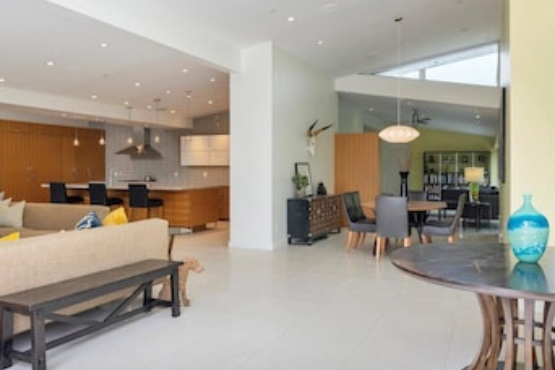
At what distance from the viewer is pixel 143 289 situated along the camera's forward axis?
13.1 ft

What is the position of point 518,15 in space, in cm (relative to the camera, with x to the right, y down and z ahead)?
(195, -137, 394)

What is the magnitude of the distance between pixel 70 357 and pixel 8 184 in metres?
8.96

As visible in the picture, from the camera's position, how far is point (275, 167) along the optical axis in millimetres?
7423

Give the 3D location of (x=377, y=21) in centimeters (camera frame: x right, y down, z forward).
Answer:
(144, -235, 708)

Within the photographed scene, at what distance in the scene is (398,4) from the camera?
6.46m

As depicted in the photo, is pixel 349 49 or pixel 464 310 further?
pixel 349 49

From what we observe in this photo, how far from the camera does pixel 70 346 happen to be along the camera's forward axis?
3322 millimetres

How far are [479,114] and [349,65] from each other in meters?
3.61

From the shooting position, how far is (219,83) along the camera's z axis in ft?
30.1

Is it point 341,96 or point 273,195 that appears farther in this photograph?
point 341,96

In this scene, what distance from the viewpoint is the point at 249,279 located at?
5322 mm

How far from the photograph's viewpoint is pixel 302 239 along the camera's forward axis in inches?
309

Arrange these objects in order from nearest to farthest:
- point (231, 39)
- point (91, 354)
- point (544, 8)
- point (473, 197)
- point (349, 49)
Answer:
1. point (91, 354)
2. point (544, 8)
3. point (231, 39)
4. point (349, 49)
5. point (473, 197)

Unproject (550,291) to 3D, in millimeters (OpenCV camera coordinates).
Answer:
(1101, 428, 1952)

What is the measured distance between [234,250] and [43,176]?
655 centimetres

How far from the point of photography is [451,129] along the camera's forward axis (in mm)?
15375

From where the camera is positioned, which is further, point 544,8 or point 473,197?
point 473,197

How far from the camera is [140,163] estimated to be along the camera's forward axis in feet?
42.9

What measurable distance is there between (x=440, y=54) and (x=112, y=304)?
8295mm

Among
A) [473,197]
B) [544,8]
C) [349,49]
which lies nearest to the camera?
[544,8]

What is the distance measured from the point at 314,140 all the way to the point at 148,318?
569 centimetres

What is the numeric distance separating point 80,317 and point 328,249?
454 cm
